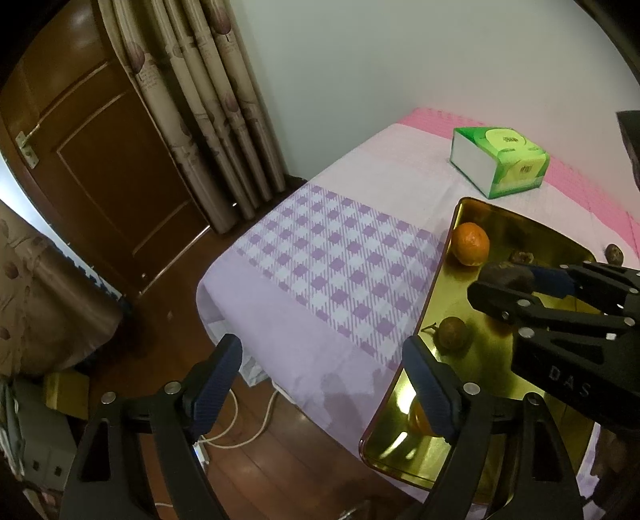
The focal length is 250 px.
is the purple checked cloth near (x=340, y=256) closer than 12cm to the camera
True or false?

false

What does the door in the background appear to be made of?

Brown wood

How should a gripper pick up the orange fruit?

Gently, without squeezing hard

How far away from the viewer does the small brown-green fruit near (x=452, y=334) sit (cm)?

16.2cm

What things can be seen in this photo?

A cloth-covered table with a shiny gold tray of fruit and a green and white box, black robot grippers, curtains, a white cable and a door.

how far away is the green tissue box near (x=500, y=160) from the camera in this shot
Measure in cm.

21.2cm

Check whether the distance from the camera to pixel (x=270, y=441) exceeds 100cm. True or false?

false

